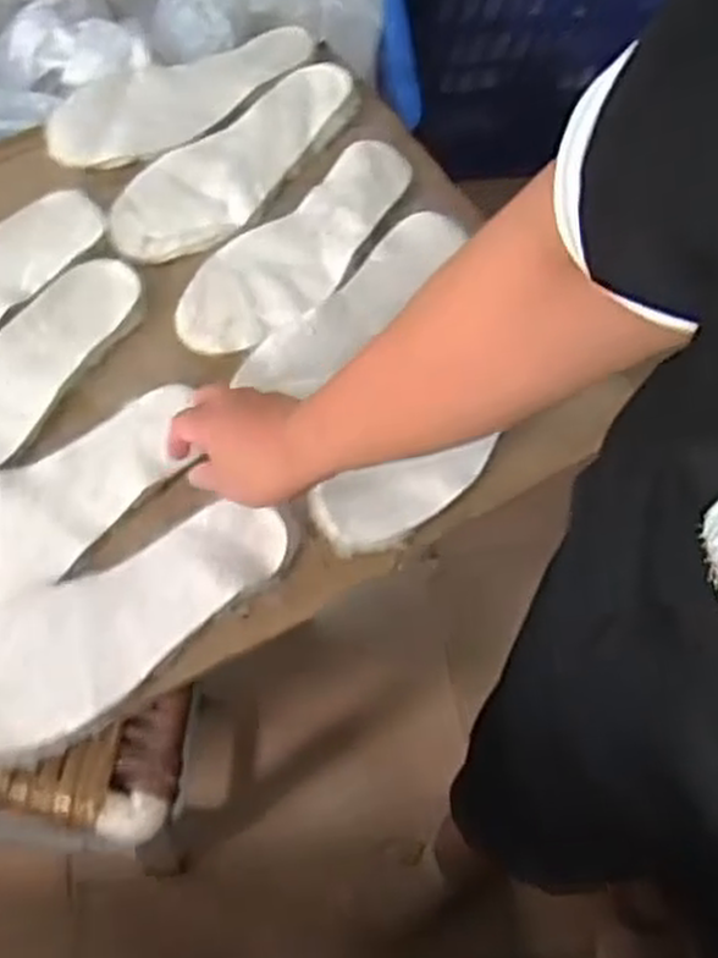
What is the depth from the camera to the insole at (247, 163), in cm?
81.6
